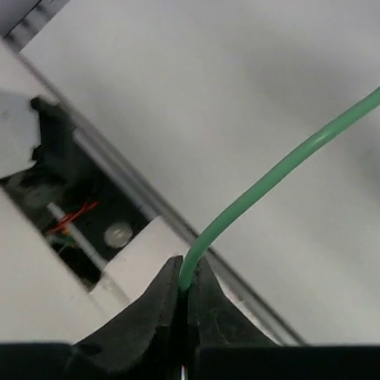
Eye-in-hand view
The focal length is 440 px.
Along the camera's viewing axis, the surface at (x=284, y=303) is 0.439 m out.
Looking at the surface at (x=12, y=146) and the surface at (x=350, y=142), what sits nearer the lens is the surface at (x=12, y=146).
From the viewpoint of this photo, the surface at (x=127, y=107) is 0.544 m away.
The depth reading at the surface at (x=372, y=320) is 0.413 m.
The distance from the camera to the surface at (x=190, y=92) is 0.527 m.
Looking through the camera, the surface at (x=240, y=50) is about 0.524 m away.
